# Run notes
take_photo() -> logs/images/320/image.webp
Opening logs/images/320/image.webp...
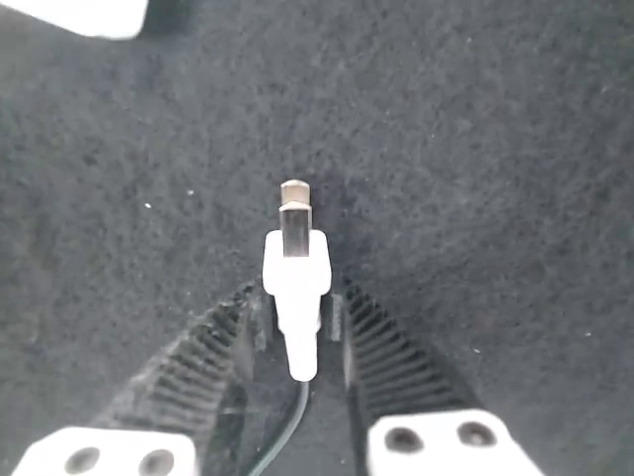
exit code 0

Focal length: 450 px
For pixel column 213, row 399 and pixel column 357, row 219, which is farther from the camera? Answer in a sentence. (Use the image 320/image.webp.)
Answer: Pixel column 357, row 219 is the farther one.
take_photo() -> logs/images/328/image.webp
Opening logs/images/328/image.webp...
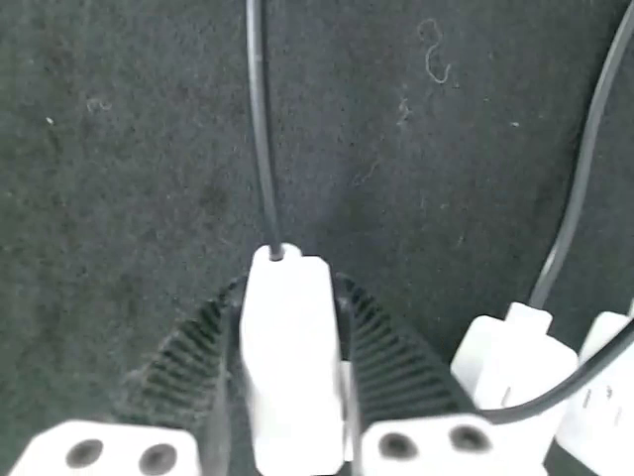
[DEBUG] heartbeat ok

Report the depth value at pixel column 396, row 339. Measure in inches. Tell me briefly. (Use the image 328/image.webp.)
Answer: 4.0 inches.
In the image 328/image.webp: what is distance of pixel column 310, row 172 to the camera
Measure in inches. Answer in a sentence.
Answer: The depth is 5.5 inches.
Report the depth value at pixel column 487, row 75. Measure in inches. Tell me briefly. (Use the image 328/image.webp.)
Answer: 5.7 inches from the camera.
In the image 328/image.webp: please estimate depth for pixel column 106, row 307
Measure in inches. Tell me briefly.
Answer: 5.3 inches from the camera.
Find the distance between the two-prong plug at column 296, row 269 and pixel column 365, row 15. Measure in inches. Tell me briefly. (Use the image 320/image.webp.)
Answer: approx 2.2 inches
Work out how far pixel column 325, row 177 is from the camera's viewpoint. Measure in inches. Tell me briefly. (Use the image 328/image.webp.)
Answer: Somewhere near 5.5 inches.
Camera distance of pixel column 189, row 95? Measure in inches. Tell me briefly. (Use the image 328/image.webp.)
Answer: Approximately 5.3 inches.
